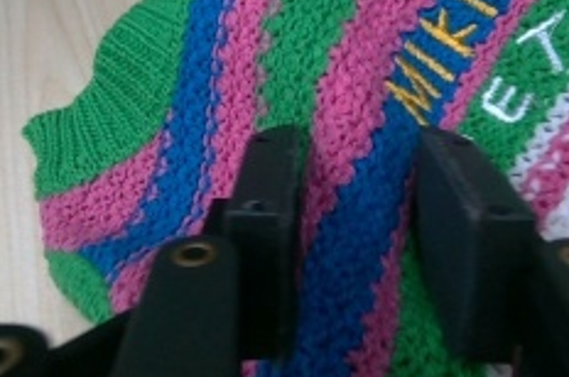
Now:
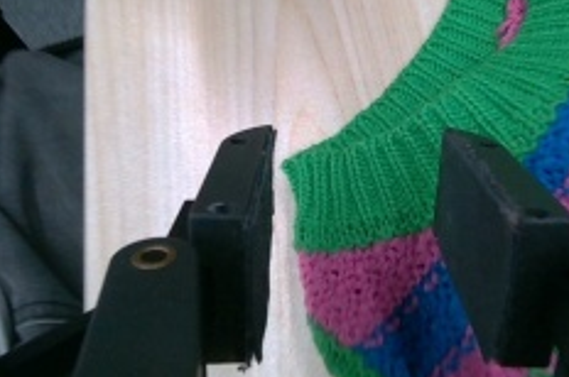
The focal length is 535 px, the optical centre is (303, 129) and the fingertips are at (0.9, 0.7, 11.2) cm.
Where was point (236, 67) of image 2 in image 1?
out of view
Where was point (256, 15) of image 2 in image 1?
[8, 5]
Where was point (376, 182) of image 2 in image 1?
[96, 122]
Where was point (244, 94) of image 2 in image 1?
[1, 75]
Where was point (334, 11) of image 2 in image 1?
out of view
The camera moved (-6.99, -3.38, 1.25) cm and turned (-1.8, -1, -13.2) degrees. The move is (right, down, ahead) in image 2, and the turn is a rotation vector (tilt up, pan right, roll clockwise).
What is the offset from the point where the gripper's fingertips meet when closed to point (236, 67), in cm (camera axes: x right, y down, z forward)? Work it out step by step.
Match in image 1: out of view, so can't triangulate
Estimated depth ≈ 16.3 cm
Right of the camera = (x - centre x) × depth / focal length = (236 - 303) × 16.3 / 535 = -2.0 cm
Down from the camera = (y - centre y) × depth / focal length = (67 - 129) × 16.3 / 535 = -1.9 cm
Offset = (right, down, depth) - fingertips = (-2.0, -1.9, 16.3) - (0.9, 0.7, 11.2) = (-2.9, -2.6, 5.1) cm
Between the fingers? no
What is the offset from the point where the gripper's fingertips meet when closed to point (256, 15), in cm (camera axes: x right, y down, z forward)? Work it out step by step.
Match in image 1: (8, 5)
Lens distortion: small
With the camera's turn undone = (8, 5) rotated by (1.8, 1, 13.2) degrees = (55, -75)
Shift in x = 55 - 256 = -201 px
Pixels from centre = 55 - 303 = -248 px
Depth = (focal length × move right - pixels from centre × move ahead) / shift = (535 × (-6.99) - (-248) × 1.25) / (-201) = (-3739.65 - (-310)) / (-201) = -3429.65 / (-201) = 17.1 cm
Right of the camera = (x - centre x) × depth / focal length = (256 - 303) × 17.1 / 535 = -1.5 cm
Down from the camera = (y - centre y) × depth / focal length = (15 - 129) × 17.1 / 535 = -3.6 cm
Offset = (right, down, depth) - fingertips = (-1.5, -3.6, 17.1) - (0.9, 0.7, 11.2) = (-2.4, -4.3, 5.9) cm
Between the fingers? no
